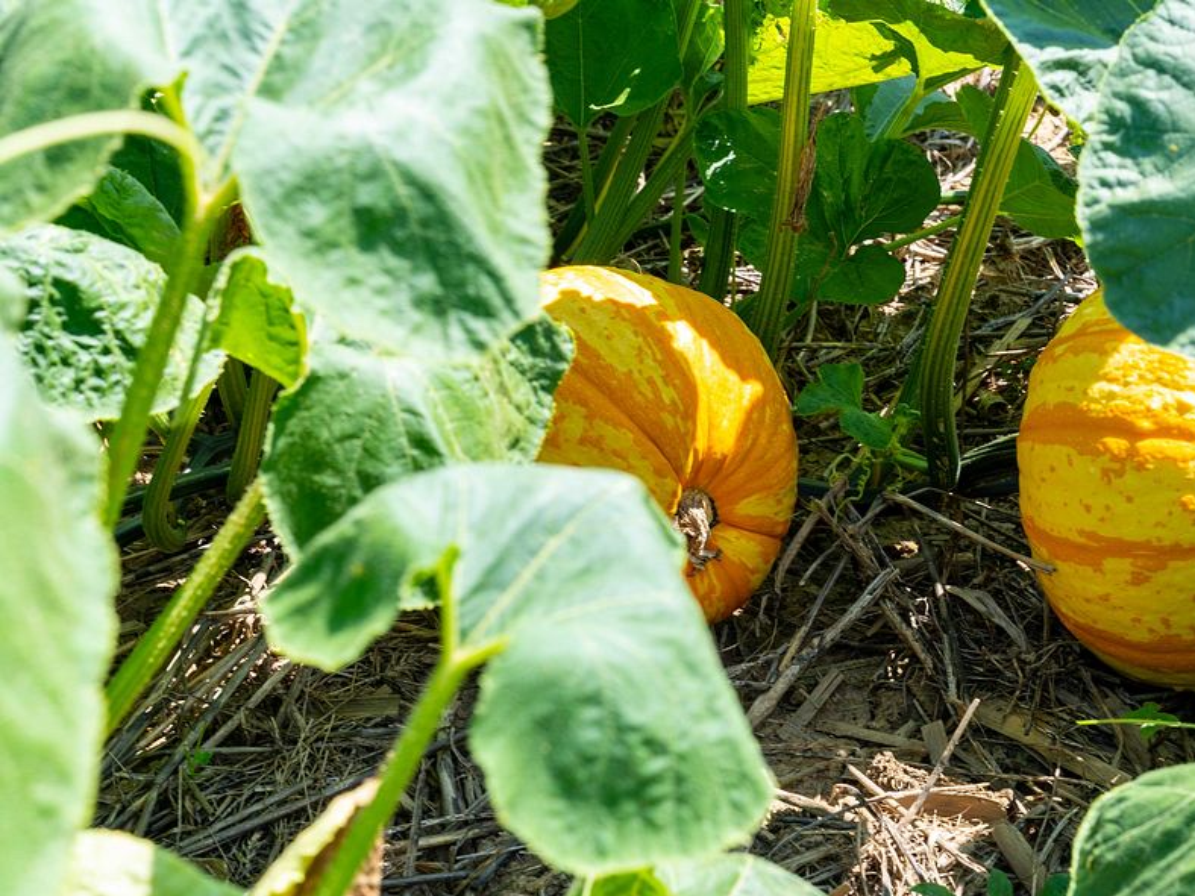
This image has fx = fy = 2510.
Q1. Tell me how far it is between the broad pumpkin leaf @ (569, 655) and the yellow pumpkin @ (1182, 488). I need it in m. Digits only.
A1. 0.6

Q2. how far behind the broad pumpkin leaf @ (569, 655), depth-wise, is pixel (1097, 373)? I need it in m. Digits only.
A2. 0.5

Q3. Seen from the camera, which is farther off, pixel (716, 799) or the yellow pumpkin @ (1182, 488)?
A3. yellow pumpkin @ (1182, 488)

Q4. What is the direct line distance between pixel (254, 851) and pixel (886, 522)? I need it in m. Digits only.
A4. 0.5

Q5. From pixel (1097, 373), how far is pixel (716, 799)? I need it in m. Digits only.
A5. 0.6

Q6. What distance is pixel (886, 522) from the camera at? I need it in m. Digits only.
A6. 1.6

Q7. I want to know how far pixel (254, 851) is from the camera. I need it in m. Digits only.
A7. 1.3

